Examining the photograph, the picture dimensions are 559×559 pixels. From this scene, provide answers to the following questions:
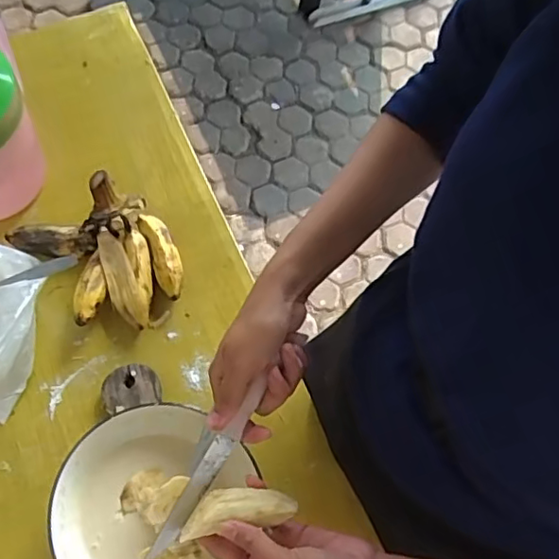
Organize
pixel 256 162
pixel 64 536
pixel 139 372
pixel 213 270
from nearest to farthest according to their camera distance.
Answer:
pixel 64 536 < pixel 139 372 < pixel 213 270 < pixel 256 162

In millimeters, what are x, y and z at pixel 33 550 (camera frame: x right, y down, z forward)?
(-224, 246, 509)

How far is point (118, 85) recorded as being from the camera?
725 mm

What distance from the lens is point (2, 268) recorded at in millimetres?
519

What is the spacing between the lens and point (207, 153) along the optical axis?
1.591m

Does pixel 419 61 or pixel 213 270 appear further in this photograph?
pixel 419 61

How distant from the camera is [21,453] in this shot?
21.28 inches

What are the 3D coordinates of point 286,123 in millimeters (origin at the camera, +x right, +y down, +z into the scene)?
(16, -432, 1675)

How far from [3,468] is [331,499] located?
1.022ft

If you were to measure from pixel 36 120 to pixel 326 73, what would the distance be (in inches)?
47.79

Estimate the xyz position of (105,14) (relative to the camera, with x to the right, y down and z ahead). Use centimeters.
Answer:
(-22.4, -33.8, 76.6)

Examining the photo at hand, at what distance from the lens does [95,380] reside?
56.7cm

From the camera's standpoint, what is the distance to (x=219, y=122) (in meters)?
1.644

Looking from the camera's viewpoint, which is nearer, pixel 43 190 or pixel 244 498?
pixel 244 498

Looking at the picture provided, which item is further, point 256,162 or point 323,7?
point 323,7

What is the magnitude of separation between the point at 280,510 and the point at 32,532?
26.6cm

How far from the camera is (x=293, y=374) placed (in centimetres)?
43.5

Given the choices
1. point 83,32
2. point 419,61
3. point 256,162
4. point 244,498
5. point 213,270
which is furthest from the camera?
point 419,61

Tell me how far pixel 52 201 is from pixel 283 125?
109.9 centimetres

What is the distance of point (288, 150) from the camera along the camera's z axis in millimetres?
1637

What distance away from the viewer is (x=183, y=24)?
1.773m

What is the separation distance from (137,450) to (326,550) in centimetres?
20.6

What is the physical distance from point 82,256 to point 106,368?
12.5 cm
